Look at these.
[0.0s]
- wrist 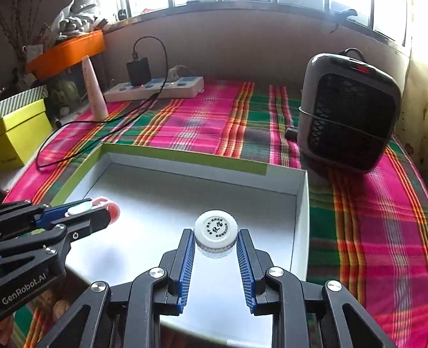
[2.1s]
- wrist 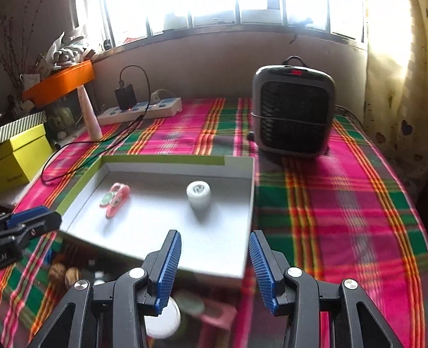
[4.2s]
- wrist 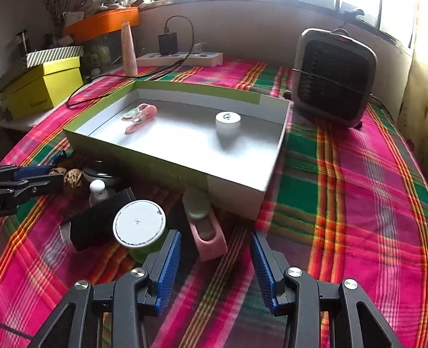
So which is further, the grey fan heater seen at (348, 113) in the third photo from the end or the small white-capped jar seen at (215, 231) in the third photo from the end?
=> The grey fan heater.
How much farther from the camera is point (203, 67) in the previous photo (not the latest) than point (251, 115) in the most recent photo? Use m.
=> 0.282m.
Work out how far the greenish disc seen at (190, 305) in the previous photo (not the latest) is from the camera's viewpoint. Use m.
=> 0.123m.
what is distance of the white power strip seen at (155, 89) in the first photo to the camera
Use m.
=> 0.385m.
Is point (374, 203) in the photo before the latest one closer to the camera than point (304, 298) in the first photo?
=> No.
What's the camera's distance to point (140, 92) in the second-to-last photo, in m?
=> 0.587m.
